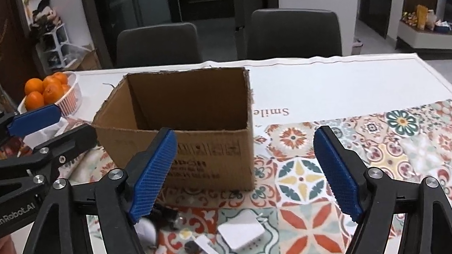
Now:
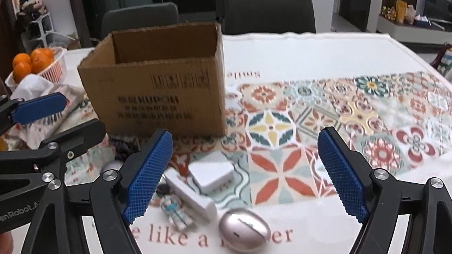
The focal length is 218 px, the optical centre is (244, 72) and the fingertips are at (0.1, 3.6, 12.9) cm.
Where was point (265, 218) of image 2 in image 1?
out of view
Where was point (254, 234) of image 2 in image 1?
out of view
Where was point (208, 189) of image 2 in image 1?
[238, 249]
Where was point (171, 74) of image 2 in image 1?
[198, 144]
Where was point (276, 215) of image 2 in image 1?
out of view
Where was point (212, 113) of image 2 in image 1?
[241, 174]
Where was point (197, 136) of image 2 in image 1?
[224, 190]
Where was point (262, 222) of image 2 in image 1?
out of view
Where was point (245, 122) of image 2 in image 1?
[274, 172]
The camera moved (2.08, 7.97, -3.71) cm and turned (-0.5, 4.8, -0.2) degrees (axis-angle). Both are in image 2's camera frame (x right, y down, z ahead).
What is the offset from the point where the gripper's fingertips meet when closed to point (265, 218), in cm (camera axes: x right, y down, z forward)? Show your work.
Match in image 1: out of view, so can't triangulate
Depth ≈ 22.7 cm
Right of the camera ≈ 2.7 cm
Down from the camera ≈ 18.4 cm
From the fingertips = (right, down, depth) − fingertips = (2.7, 18.4, 22.7) − (0.1, 3.6, 12.9) = (2.6, 14.8, 9.8) cm
Between the fingers? no
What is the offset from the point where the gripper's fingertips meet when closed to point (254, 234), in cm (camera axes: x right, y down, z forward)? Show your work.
Match in image 1: out of view, so can't triangulate
Depth ≈ 18.6 cm
Right of the camera ≈ 1.1 cm
Down from the camera ≈ 17.5 cm
From the fingertips = (right, down, depth) − fingertips = (1.1, 17.5, 18.6) − (0.1, 3.6, 12.9) = (1.0, 13.9, 5.7) cm
Between the fingers? no
